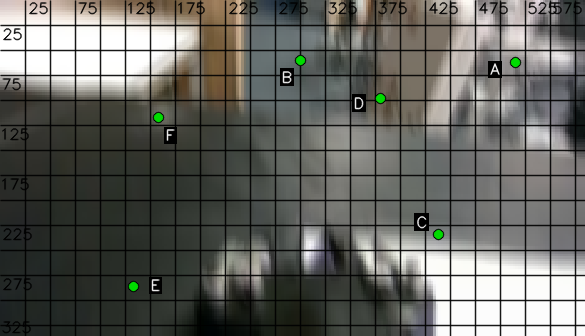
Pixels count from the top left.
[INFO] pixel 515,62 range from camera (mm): 1178
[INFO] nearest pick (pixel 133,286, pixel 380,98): pixel 133,286
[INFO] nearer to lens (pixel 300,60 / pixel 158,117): pixel 158,117
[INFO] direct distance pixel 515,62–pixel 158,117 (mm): 1378
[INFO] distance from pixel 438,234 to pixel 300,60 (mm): 3573
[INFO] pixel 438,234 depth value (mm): 250
